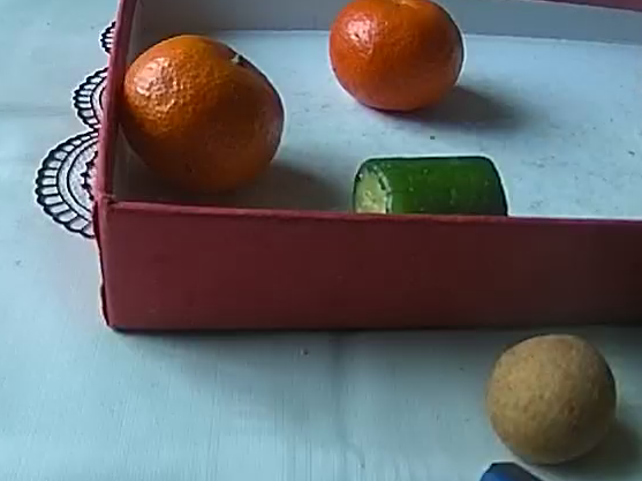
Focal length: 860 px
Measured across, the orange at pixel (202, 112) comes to 4.4 cm.
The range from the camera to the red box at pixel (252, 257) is 17.9 cm.
